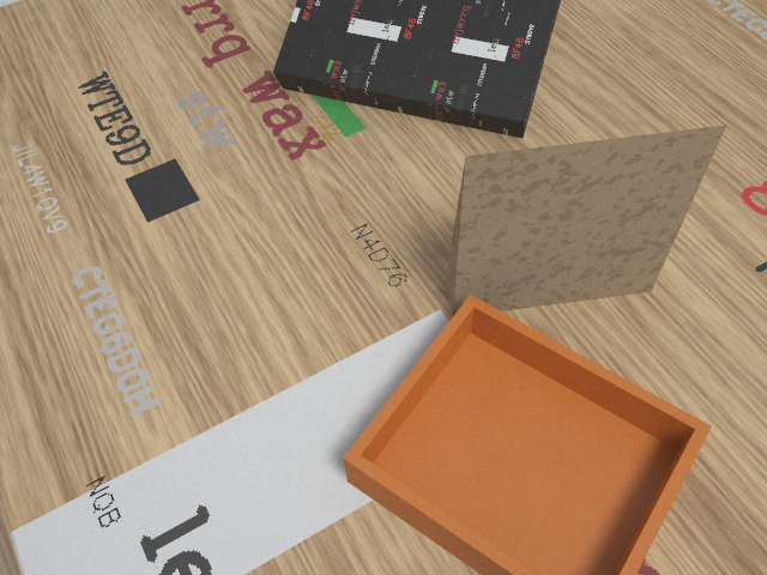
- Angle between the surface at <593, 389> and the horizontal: 90 deg
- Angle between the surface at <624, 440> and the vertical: 90 deg
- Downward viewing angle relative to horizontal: 55 deg
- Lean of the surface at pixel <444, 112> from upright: 22 deg
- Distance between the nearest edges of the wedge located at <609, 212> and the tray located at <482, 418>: 0.004 m
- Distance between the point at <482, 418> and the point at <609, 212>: 0.085 m
